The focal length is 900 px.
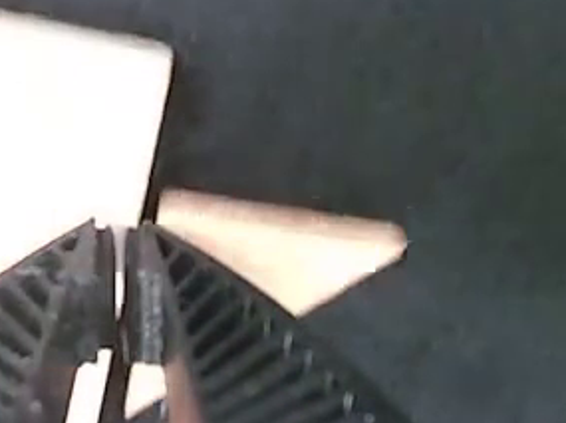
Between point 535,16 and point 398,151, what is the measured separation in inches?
0.98

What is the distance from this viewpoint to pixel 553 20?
0.121m

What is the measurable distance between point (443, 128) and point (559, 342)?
0.040m

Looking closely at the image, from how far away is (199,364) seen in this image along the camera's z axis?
0.101m

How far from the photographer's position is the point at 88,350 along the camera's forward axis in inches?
4.58

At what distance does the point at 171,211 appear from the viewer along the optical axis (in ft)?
0.409

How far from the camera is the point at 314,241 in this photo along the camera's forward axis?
0.125 m

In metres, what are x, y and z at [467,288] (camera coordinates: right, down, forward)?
(0.027, 0.011, 0.139)

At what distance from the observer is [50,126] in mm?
120

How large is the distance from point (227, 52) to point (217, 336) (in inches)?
1.48

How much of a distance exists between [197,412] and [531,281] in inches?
2.50

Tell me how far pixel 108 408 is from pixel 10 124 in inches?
2.00

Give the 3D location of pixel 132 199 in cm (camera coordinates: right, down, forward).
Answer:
(-2.1, -0.2, 12.6)

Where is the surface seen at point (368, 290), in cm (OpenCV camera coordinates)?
(1.2, 1.2, 13.8)

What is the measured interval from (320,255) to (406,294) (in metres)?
0.020

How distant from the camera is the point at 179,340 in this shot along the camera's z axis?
0.105 metres

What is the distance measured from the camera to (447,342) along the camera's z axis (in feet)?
0.470

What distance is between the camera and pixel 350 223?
0.432 ft
